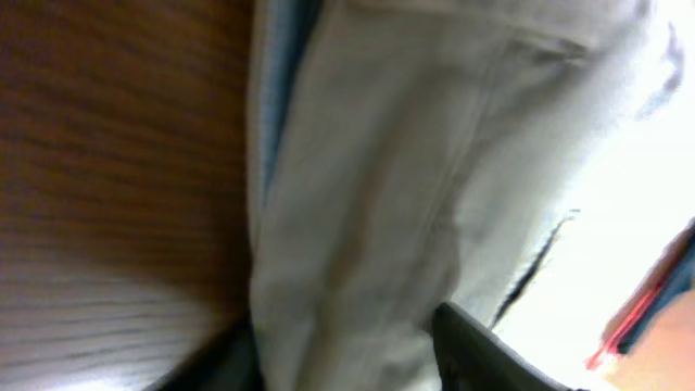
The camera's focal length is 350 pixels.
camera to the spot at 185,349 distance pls About 8.5cm
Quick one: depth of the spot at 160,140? About 6.1cm
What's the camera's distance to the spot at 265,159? About 7.3cm
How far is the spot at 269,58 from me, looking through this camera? About 6.6cm
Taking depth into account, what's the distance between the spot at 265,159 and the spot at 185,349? About 5.2cm
